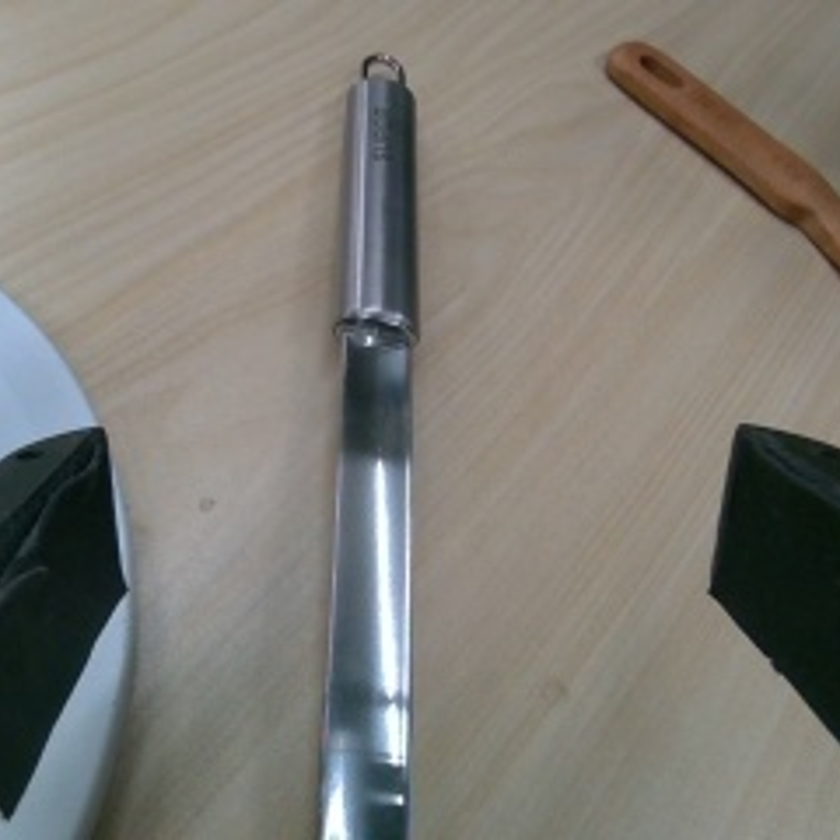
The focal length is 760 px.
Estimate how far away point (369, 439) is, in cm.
17.0
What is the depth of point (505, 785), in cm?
14.7
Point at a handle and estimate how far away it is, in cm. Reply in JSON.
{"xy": [778, 176], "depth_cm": 25.0}
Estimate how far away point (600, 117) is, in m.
0.262
